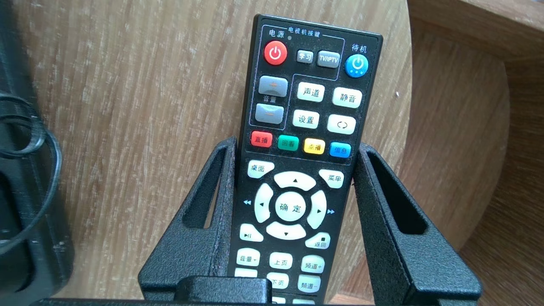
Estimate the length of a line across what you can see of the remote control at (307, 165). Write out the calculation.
Real size ≈ 4.9 cm
Opposite edges: (236, 153), (352, 173)
Apparent size = sqrt((352 - 236)^2 + (173 - 153)^2) = 118 px
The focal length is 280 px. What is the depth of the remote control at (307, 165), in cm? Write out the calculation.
Distance from the camera = focal length * real size / apparent size = 280 * 4.9 / 118 = 11.6 cm
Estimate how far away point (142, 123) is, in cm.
13.6
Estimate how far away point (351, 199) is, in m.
0.15
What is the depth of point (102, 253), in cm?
15.1
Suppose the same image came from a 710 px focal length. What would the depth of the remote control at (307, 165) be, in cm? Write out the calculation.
Distance from the camera = focal length * real size / apparent size = 710 * 4.9 / 118 = 29.5 cm
